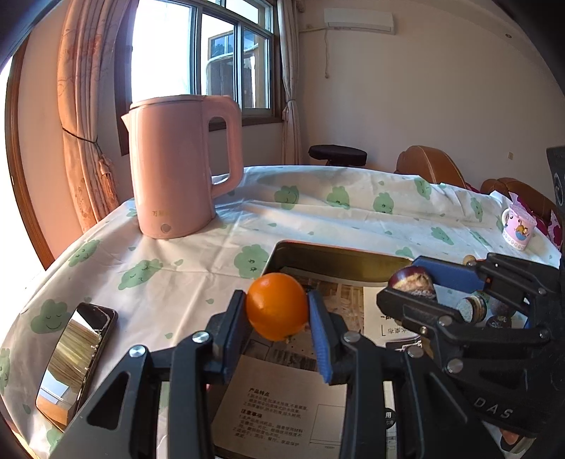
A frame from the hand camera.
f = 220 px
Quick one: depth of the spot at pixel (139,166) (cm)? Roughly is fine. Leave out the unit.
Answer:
25
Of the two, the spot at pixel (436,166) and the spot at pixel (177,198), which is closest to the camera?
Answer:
spot at pixel (177,198)
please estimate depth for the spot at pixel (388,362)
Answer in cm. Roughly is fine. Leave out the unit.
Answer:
6
